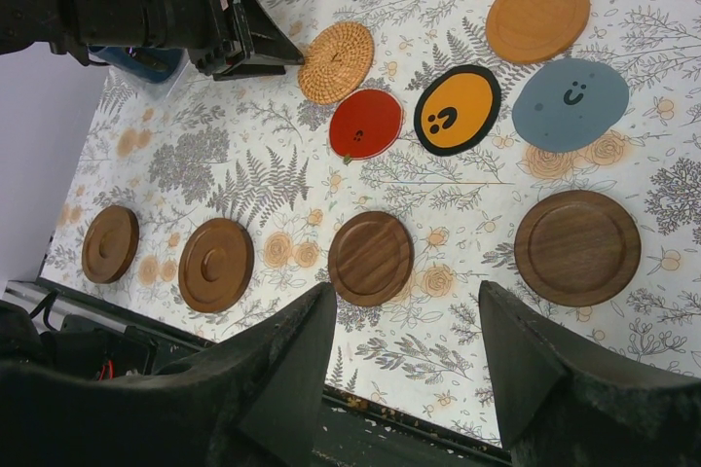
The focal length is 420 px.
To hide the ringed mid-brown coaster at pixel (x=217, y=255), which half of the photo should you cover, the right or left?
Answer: Left
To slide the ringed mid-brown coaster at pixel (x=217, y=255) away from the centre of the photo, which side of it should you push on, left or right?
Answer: Right
